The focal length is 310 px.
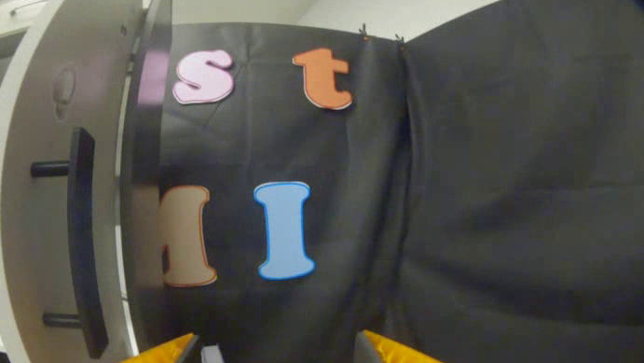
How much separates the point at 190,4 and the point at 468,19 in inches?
92.53

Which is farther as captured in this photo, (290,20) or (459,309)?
(290,20)

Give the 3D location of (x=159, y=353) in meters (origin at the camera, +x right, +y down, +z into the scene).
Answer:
(-0.073, 0.089, 0.100)

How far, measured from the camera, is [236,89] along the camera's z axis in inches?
35.59

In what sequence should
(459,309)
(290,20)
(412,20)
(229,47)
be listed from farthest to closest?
(290,20), (412,20), (229,47), (459,309)

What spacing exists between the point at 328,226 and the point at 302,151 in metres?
0.27

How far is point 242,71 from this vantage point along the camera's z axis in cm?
92.5

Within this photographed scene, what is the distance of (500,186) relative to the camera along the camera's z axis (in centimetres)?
71.7

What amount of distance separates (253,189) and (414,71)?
2.650 feet

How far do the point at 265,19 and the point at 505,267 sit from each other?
9.782ft

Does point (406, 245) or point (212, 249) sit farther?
point (406, 245)

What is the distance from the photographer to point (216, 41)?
92.7 cm

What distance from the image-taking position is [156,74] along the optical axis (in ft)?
1.54

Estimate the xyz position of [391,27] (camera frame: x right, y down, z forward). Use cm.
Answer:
(39.2, -91.5, 134.2)

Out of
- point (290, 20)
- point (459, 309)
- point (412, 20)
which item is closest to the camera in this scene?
point (459, 309)

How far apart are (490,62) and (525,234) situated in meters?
0.59

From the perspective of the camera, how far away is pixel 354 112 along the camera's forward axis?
1.01 m

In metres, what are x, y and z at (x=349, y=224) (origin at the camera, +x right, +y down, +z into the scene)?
(0.088, 0.149, 0.912)

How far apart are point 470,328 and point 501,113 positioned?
700mm

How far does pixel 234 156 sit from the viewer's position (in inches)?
33.61

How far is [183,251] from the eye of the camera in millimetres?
760

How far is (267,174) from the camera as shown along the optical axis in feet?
2.86
